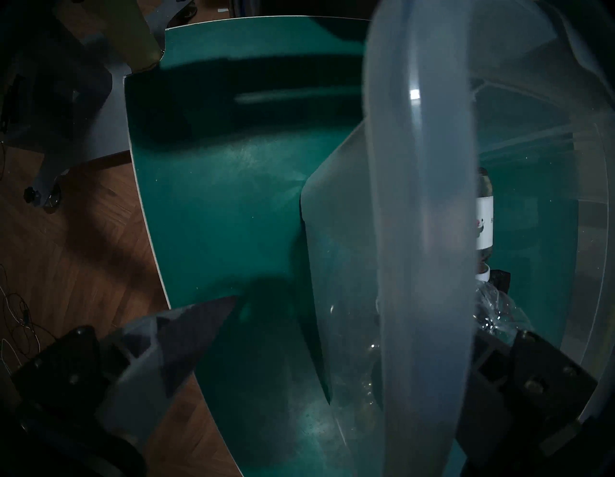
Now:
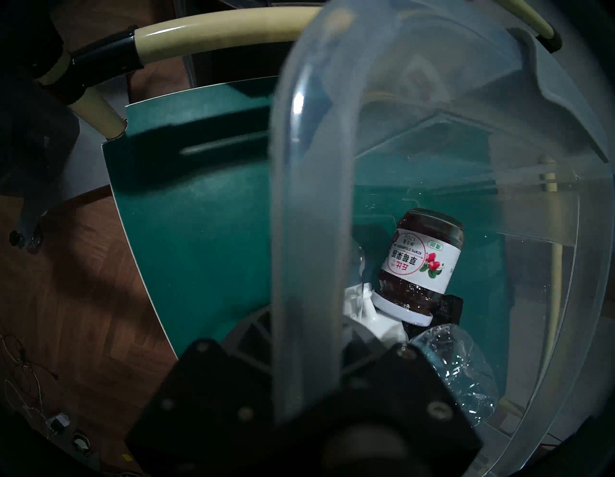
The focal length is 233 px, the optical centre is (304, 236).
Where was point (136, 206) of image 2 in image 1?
[161, 167]
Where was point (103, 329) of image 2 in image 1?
[115, 299]
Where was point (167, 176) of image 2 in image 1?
[212, 131]
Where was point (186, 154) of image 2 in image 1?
[243, 102]
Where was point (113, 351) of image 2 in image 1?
[123, 323]
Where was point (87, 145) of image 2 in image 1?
[118, 103]
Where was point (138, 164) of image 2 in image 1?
[171, 108]
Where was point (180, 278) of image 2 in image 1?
[214, 281]
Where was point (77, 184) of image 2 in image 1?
[104, 145]
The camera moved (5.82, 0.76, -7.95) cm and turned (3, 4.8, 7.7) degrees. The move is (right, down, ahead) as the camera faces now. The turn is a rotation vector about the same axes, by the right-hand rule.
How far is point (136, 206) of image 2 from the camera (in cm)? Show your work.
Match in image 1: (161, 167)
Lens distortion: too large to triangulate
Depth by eye ≈ 23.0 cm
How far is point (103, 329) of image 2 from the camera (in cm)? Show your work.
Match in image 1: (115, 299)
Lens distortion: too large to triangulate
Depth by eye ≈ 82.6 cm
